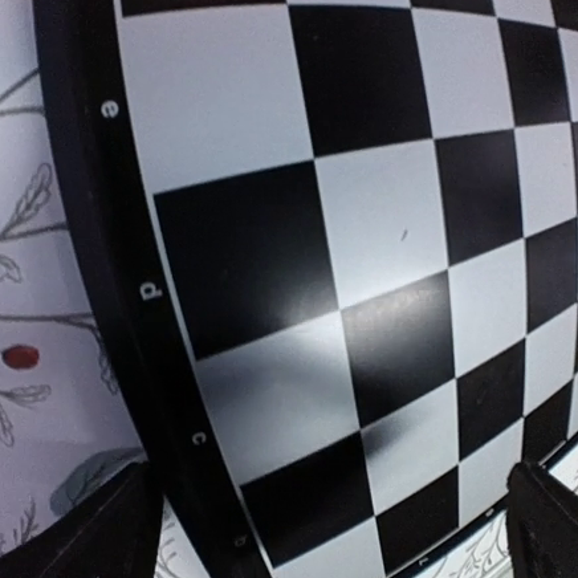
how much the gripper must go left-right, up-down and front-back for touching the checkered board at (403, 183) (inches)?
0.6 to the right, 2.4 up, 1.3 forward

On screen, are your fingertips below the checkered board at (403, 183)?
yes

